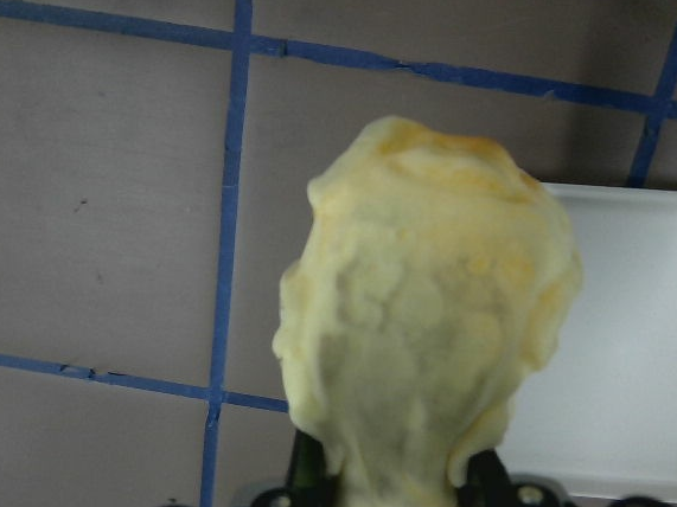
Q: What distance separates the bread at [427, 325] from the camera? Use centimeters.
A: Approximately 12.7cm.
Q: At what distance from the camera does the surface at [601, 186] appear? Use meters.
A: It's about 0.321m away.
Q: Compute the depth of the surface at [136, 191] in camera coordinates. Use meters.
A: Around 0.347m.
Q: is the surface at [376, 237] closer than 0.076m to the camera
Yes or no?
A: No.
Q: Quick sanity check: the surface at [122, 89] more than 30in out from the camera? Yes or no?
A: No.
